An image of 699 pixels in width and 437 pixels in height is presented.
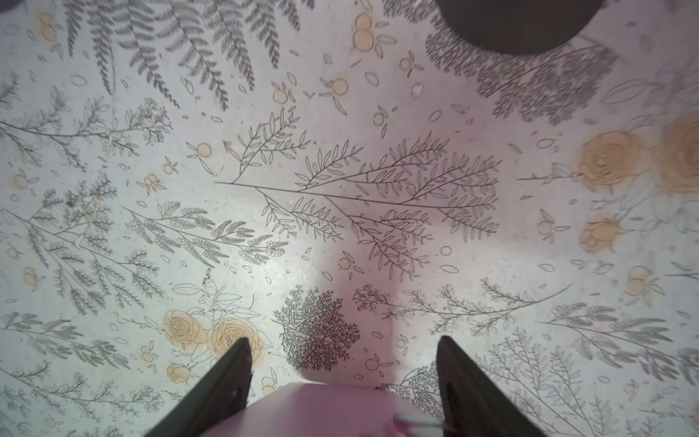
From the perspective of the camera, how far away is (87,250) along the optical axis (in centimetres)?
17.2

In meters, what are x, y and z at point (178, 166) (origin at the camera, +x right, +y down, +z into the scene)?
(-0.103, -0.027, 0.152)

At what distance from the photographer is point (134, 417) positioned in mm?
204

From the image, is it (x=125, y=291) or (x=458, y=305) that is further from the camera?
(x=125, y=291)

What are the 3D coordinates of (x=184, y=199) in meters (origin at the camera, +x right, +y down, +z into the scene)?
(-0.102, -0.008, 0.156)

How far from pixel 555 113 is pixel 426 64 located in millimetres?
71

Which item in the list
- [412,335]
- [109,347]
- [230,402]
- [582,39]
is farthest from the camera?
[109,347]

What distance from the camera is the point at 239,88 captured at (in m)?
0.138

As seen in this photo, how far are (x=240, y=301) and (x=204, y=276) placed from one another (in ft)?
0.095

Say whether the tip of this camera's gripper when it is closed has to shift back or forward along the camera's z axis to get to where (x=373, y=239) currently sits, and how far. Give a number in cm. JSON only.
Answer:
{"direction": "forward", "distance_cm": 5.6}

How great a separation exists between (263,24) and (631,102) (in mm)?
192

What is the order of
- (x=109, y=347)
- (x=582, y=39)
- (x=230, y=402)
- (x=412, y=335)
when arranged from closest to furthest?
1. (x=230, y=402)
2. (x=582, y=39)
3. (x=412, y=335)
4. (x=109, y=347)

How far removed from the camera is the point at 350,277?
157 mm

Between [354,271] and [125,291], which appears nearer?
[354,271]

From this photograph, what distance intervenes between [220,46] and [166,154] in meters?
0.068

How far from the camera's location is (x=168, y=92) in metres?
0.143

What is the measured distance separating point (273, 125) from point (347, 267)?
91 mm

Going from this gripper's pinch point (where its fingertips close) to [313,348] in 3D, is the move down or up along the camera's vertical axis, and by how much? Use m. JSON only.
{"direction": "down", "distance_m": 0.038}

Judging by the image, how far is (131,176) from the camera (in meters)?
0.156

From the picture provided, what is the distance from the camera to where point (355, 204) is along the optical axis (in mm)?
147

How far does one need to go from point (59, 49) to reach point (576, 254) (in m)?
0.321

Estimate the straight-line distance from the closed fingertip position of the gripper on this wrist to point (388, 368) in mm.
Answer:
96

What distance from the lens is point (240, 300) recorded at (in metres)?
0.168

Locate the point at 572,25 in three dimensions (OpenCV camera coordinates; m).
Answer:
(0.109, -0.084, 0.118)

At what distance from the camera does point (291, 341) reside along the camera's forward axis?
172 millimetres

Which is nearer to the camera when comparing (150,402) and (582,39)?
(582,39)

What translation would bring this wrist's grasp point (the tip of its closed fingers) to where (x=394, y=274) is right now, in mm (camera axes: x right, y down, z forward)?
(32, -14, 60)
